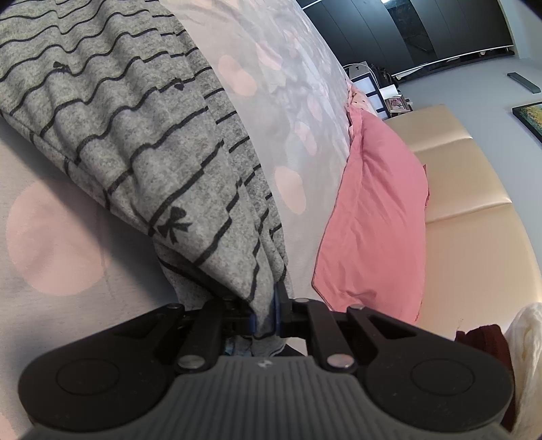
Of the surface at (333, 282) and the surface at (452, 117), the lower depth value goes to the surface at (333, 282).
Of the surface at (361, 300) and the surface at (470, 311), the one farther from the camera is the surface at (470, 311).
The surface at (253, 59) has a depth from the camera of 0.348 m.
The depth of the surface at (309, 269) is 0.337 m.
Relative to the camera, the surface at (196, 17) sits at a depth of 0.251 m.
As the crow flies, the surface at (452, 117) to the surface at (470, 311) is 1.087 m.
